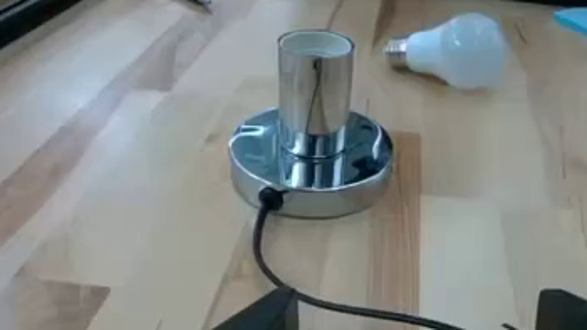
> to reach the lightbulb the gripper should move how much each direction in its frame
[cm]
Go 5.1 cm right, 3.5 cm up and 33.6 cm forward.
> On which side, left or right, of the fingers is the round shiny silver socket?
Left, no doubt.
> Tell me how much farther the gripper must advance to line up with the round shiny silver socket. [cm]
19.7 cm.
